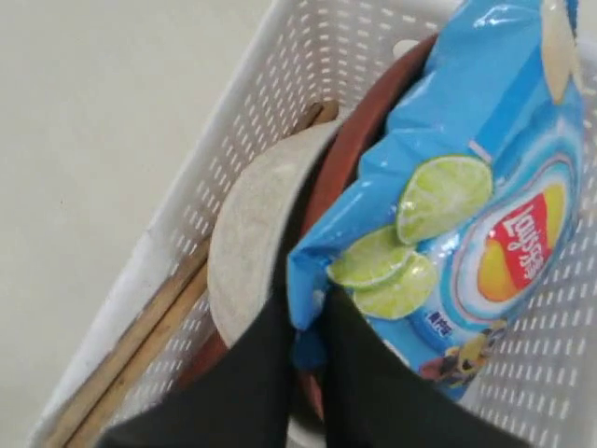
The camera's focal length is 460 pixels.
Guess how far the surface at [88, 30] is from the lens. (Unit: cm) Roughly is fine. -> 29
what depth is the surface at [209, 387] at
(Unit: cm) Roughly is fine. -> 7
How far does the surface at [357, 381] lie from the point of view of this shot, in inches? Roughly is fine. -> 3
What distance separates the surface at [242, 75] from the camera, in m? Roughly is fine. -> 0.18
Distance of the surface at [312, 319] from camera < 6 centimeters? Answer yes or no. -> no
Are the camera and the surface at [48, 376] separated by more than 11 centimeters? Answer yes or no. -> yes
